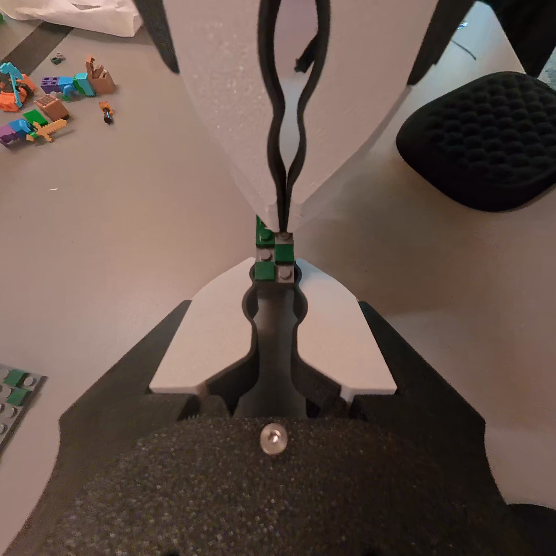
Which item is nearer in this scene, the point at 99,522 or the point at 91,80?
the point at 99,522

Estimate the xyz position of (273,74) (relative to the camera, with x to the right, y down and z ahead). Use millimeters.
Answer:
(-1, -54, 62)

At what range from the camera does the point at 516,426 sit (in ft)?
0.434

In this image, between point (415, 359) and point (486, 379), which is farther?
point (486, 379)

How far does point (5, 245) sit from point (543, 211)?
0.428 metres

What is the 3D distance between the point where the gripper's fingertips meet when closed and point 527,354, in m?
0.170

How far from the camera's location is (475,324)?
15.6 centimetres

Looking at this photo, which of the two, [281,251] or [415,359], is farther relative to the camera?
[281,251]

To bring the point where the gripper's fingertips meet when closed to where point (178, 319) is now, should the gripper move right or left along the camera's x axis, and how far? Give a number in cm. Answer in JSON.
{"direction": "left", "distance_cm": 3.5}

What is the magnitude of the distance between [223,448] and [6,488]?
163 millimetres

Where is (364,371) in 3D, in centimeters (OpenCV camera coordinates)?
(2.5, 2.7, 6.8)

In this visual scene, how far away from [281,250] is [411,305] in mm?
114

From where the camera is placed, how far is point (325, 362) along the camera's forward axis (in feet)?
0.230

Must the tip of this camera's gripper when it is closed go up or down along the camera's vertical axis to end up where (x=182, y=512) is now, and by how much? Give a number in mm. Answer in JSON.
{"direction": "down", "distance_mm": 49}

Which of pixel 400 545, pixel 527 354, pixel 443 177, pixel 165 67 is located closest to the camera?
pixel 400 545

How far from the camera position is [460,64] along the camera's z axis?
0.282 metres

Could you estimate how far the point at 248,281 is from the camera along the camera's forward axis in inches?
4.09

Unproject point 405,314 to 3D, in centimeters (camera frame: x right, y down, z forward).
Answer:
(8.7, 2.4, 15.9)

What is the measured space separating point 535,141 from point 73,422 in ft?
1.111

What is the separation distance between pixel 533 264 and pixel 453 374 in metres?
0.112

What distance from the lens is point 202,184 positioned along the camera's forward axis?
203 mm

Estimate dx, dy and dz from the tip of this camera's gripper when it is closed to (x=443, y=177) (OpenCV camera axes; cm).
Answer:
(14.0, -7.5, 5.2)

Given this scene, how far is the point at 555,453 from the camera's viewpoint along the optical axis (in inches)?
5.01

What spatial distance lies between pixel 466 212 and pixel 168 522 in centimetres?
25.2

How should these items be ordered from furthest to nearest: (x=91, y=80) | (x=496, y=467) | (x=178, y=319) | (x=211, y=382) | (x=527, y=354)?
(x=91, y=80) → (x=527, y=354) → (x=496, y=467) → (x=178, y=319) → (x=211, y=382)

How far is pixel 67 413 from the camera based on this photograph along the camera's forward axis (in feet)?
0.420

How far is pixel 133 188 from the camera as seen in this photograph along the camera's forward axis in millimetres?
200
